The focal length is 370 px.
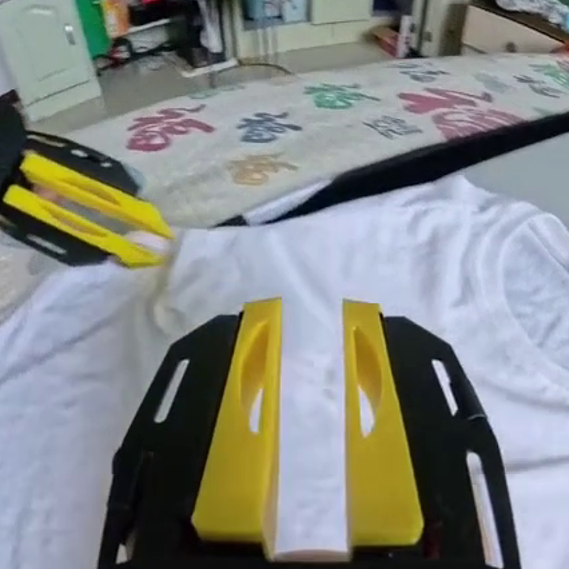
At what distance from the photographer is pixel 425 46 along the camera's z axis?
2.47 m

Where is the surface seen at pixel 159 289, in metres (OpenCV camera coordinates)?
(-0.130, 0.004, 0.378)

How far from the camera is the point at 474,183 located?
1.669 feet

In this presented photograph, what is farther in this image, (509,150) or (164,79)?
(164,79)

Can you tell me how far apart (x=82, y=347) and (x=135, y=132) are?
18.62 inches

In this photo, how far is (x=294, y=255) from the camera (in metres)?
0.39

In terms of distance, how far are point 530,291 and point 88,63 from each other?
3134 mm

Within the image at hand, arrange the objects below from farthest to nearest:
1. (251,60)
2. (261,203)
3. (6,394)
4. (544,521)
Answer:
(251,60) → (261,203) → (6,394) → (544,521)

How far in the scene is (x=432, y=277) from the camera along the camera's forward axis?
37.8cm

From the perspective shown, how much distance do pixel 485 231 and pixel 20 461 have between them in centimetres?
56.1

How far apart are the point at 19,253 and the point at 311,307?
414 millimetres

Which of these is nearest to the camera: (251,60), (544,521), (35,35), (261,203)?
(544,521)

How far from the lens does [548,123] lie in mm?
687

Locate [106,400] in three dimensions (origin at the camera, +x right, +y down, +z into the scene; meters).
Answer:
(-0.162, 0.101, 0.307)

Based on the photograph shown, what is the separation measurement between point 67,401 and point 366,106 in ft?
2.35

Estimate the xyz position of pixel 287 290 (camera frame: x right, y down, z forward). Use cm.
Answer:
(0.3, 0.6, 36.6)

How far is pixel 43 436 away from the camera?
28.6 centimetres

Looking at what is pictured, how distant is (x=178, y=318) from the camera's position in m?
0.35

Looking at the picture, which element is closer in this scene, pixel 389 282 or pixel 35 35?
pixel 389 282

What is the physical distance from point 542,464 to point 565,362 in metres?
0.12

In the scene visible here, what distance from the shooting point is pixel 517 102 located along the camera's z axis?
0.78m

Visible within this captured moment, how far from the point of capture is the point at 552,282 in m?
0.38

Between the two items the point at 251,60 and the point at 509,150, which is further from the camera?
the point at 251,60
